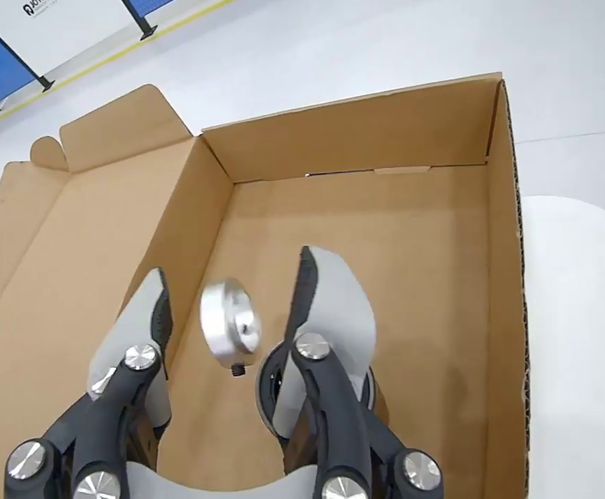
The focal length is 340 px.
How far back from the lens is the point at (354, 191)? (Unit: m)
Approximately 0.282 metres.

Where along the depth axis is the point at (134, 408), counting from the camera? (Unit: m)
0.070 metres.

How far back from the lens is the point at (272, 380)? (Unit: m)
About 0.139 metres.

